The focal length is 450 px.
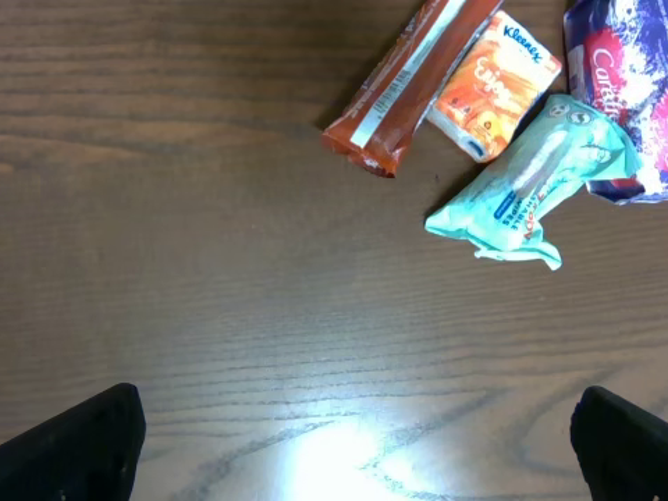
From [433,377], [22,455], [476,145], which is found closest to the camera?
[22,455]

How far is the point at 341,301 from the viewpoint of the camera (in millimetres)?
289

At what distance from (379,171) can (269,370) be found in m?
0.141

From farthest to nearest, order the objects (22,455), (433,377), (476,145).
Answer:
(433,377), (476,145), (22,455)

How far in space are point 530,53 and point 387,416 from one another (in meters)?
0.240

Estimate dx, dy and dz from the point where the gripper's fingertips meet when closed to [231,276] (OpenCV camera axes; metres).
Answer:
(-0.067, -0.018, 0.188)

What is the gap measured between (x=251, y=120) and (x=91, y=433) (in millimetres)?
231

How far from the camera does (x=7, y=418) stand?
0.274m

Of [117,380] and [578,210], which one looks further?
[578,210]

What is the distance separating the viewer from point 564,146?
0.256 metres

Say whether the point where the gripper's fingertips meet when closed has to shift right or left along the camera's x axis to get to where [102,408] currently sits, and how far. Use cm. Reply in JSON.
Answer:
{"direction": "left", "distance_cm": 4.7}

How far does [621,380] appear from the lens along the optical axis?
1.000ft

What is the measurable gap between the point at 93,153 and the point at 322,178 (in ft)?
0.452

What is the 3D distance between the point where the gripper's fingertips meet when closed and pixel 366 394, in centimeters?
20.5

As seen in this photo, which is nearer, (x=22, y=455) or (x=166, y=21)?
(x=22, y=455)

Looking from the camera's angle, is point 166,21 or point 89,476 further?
point 166,21

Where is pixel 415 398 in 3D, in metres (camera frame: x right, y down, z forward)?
(0.054, 0.097, 0.294)

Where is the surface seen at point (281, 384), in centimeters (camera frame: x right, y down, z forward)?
(-3.3, 8.5, 28.6)

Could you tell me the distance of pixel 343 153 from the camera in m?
0.288

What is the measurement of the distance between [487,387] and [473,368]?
1.7cm

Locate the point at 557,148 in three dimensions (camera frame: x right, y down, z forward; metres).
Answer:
(0.130, -0.059, 0.256)

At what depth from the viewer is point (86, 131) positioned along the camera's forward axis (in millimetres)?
276

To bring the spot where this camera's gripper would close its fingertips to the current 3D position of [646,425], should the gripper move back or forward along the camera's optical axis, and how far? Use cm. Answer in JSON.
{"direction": "back", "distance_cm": 2.3}

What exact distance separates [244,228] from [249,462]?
14.7 centimetres

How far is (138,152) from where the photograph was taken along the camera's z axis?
27.9 centimetres

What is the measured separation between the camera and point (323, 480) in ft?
0.949

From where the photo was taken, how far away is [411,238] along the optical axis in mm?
292
